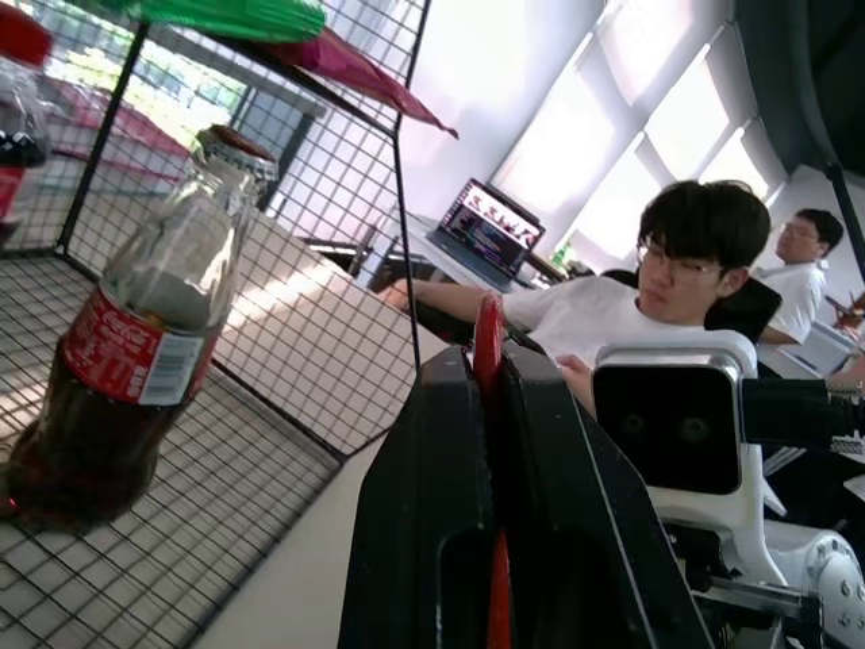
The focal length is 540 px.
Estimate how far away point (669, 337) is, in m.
0.162
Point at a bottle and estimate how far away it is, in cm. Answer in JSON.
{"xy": [133, 354], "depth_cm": 19.8}
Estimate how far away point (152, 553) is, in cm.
23.6
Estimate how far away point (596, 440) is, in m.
0.069
